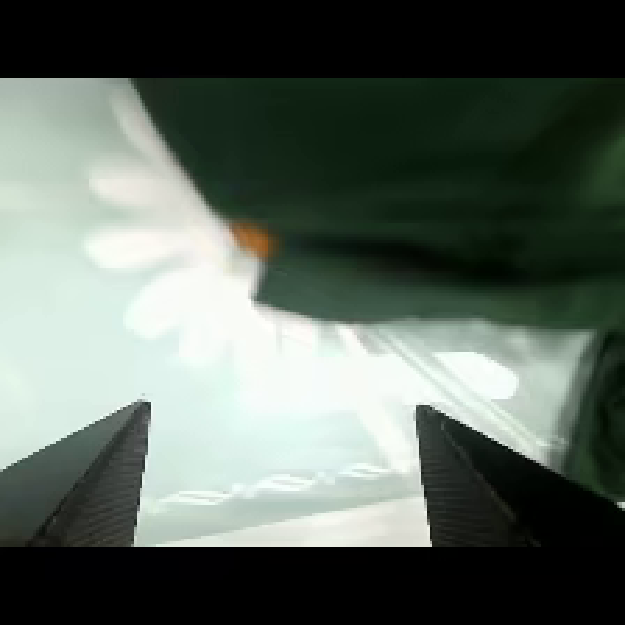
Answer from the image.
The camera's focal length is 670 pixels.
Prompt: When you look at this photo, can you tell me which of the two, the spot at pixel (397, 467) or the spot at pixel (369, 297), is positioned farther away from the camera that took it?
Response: the spot at pixel (397, 467)

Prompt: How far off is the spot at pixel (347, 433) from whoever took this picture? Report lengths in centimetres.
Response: approx. 26.7 centimetres

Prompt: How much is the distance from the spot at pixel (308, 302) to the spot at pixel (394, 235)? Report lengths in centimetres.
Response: approx. 3.9 centimetres

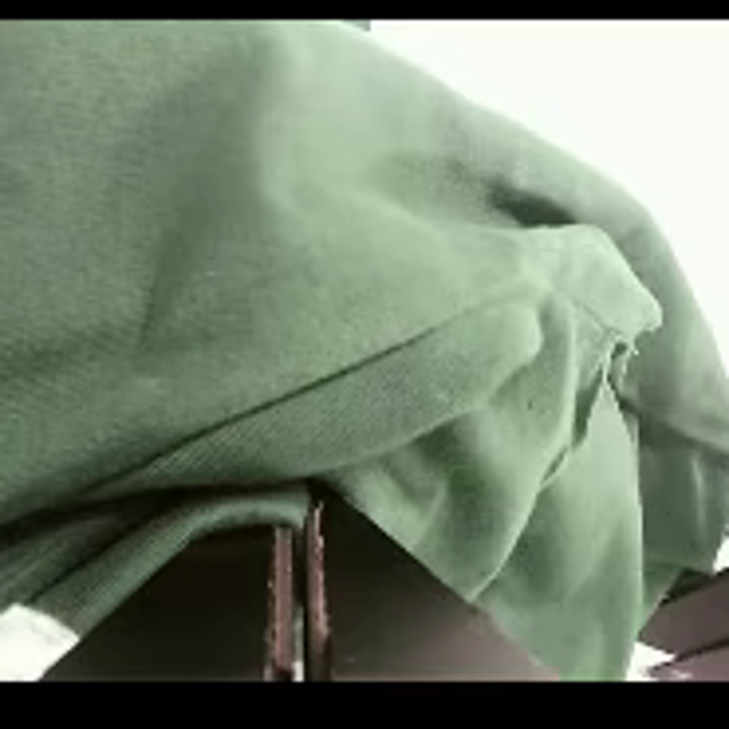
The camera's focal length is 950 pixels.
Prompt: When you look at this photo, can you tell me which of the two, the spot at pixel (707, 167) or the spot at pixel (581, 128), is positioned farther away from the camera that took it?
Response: the spot at pixel (707, 167)

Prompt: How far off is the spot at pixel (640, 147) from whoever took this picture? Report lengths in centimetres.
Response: approx. 39.0 centimetres

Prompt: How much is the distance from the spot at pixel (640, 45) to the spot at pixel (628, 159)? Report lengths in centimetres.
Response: approx. 4.4 centimetres

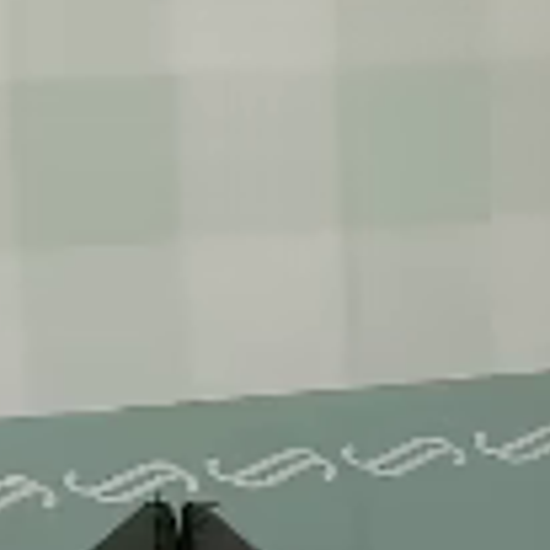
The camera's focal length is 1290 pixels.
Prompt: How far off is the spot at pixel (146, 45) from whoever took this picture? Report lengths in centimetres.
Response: approx. 30.7 centimetres

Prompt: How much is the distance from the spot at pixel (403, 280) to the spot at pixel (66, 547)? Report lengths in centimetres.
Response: approx. 10.6 centimetres

